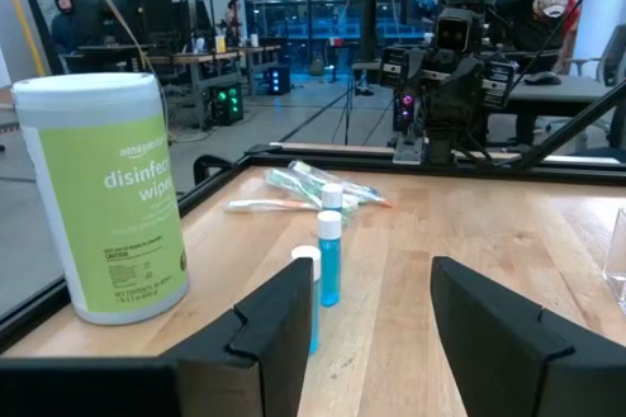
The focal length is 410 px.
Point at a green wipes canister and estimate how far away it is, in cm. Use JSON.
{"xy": [91, 114], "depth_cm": 31.0}
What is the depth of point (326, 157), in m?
0.835
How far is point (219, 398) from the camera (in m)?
0.045
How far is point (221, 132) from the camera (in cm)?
439.7
